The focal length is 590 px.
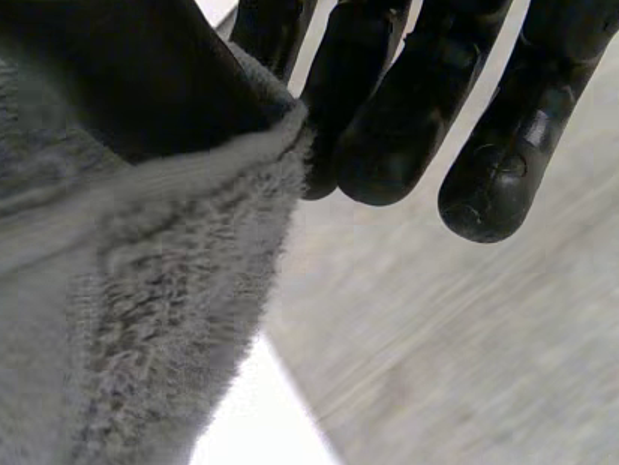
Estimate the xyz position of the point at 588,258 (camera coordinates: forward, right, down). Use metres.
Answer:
(0.579, 0.273, 0.026)

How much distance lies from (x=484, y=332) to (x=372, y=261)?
0.15 metres

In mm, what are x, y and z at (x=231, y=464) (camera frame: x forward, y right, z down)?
(526, -70, 209)

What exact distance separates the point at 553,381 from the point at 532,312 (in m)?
0.07

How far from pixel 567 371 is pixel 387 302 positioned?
0.653 ft

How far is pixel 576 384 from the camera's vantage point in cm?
55.8

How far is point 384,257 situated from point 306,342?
0.14 metres

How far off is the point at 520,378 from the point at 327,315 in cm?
22.9

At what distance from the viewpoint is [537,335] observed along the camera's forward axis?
0.59 m

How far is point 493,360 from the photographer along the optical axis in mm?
601

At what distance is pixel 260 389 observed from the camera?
0.64 m

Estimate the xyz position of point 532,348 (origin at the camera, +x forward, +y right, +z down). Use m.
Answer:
(0.584, 0.221, 0.115)

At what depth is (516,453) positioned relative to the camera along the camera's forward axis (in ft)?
1.86

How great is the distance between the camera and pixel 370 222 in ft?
2.32

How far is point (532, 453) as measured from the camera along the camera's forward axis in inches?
22.11

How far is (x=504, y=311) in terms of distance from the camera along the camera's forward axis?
23.89 inches

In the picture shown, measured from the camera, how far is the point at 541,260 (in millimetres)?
600
